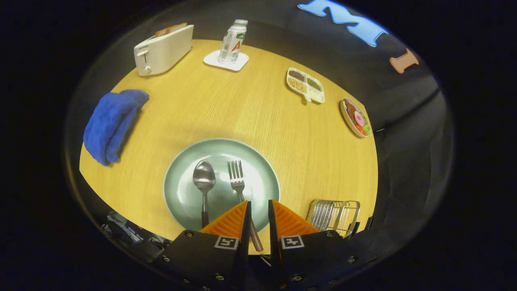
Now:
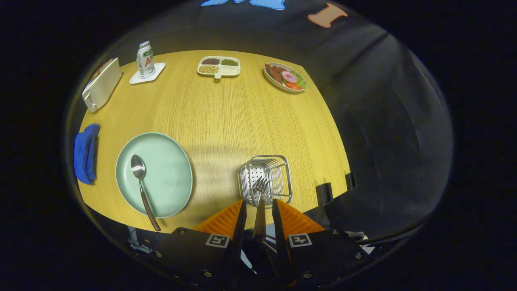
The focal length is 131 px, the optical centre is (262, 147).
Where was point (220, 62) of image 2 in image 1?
[306, 80]
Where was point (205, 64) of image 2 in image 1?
[293, 77]
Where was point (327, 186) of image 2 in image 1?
[357, 224]
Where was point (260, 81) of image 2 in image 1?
[337, 116]
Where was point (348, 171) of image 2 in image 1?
[371, 215]
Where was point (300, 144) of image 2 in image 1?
[353, 188]
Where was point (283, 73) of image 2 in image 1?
[355, 113]
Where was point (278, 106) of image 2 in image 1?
[348, 147]
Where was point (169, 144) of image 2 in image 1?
[256, 164]
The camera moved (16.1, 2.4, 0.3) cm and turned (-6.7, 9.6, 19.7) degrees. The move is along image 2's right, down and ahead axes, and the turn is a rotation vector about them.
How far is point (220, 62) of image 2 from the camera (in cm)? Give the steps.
Same point in image 1: (306, 80)
Lens distortion: too large to triangulate
Estimated depth ≈ 40.2 cm
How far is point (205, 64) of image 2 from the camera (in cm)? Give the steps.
Same point in image 1: (293, 77)
Lens distortion: too large to triangulate
Estimated depth ≈ 36.3 cm
